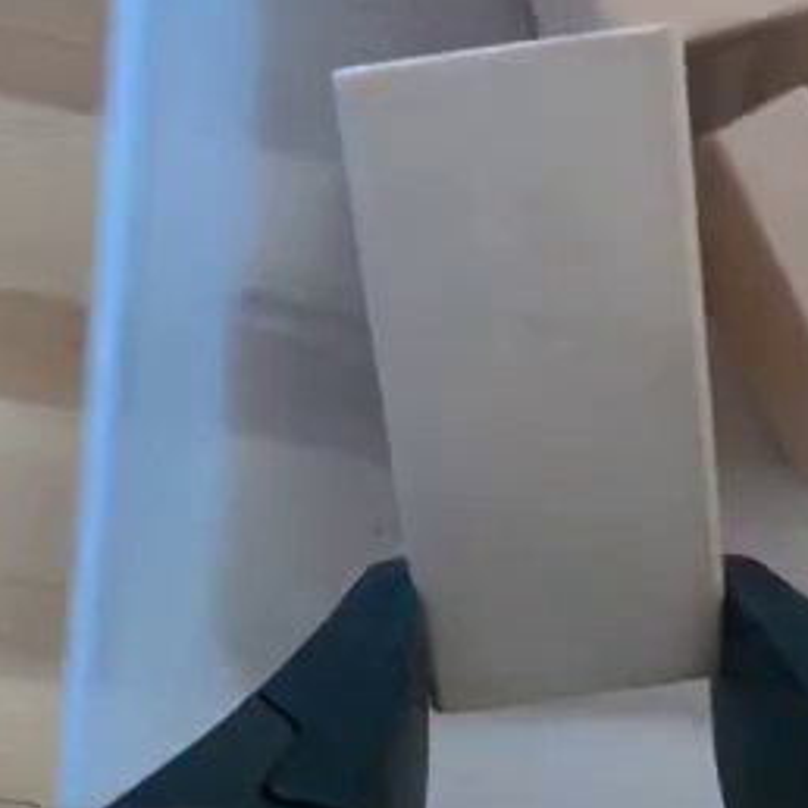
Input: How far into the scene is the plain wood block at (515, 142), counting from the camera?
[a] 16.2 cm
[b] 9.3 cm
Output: [b]
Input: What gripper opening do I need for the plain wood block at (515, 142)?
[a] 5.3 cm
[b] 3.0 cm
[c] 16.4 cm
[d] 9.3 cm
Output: [b]
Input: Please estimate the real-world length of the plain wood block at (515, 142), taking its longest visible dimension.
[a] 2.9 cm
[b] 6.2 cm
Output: [b]
